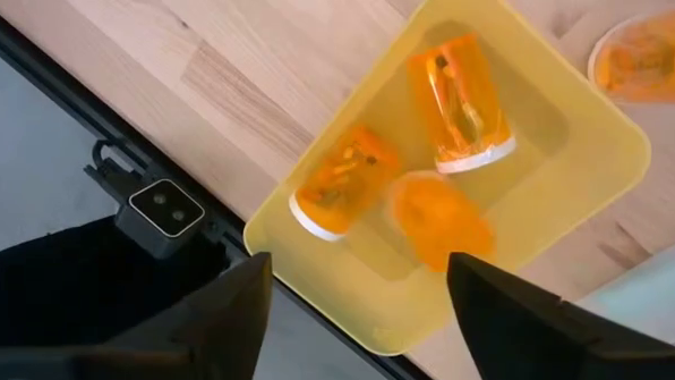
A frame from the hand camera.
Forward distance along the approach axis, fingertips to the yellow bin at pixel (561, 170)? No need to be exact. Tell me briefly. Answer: Close to 13 cm.
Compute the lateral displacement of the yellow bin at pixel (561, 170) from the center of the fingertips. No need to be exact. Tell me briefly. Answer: About 13 cm right, I think.
